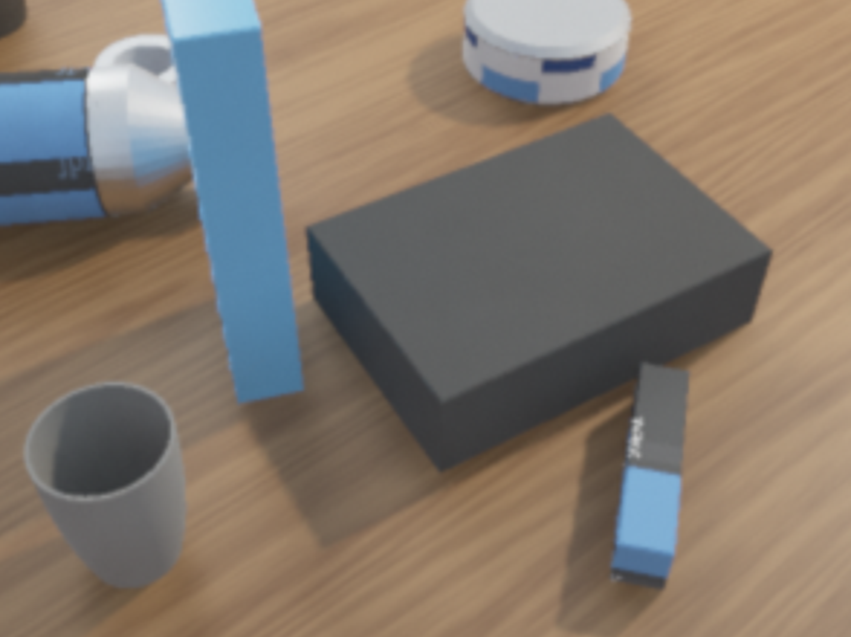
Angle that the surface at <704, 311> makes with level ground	90 deg
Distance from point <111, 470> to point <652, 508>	185 millimeters
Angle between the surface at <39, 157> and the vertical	28 deg
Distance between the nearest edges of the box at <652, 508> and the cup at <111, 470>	142 millimeters
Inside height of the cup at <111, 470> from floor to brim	59 millimeters
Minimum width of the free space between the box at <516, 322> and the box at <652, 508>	8 millimeters
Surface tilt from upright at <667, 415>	90 deg
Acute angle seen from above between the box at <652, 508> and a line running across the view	77 deg
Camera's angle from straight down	44 deg
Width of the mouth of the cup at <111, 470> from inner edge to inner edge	43 millimeters
